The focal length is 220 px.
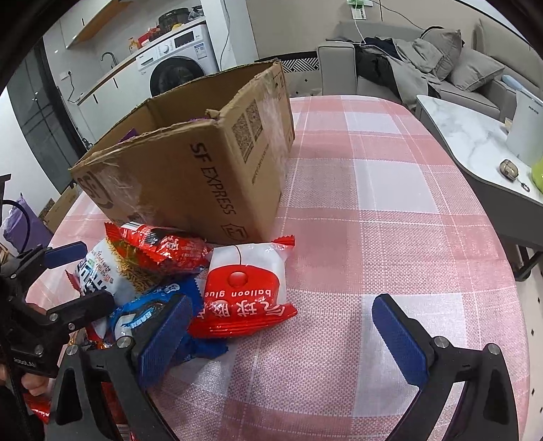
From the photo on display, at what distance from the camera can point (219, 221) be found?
0.16 metres

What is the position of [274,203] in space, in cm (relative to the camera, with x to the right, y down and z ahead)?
(0.3, -1.4, 18.8)

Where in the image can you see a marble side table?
(478, 143)

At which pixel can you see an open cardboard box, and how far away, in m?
(201, 168), 0.118 m

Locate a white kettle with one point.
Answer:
(528, 132)

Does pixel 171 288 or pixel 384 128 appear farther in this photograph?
pixel 384 128

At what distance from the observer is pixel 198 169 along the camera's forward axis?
0.391 ft

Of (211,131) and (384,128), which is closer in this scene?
(211,131)

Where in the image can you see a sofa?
(465, 98)

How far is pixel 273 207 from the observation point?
0.18 m

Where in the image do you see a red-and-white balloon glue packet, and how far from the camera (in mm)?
(244, 295), 125 mm

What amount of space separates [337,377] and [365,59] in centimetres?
136.2

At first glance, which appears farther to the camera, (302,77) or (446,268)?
(302,77)

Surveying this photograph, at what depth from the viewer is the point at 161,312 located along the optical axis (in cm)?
8.5

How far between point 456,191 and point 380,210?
11.1 centimetres

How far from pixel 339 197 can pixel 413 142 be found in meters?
0.17

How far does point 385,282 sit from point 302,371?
8.6 cm

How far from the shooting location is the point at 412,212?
17.5cm

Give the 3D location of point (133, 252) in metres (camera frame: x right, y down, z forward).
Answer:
(-0.096, 0.020, 0.128)

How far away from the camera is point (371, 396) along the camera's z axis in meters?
0.09

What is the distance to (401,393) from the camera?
0.276 feet

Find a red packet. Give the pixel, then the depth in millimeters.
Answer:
[162,246], 126 millimeters

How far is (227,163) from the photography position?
113 millimetres
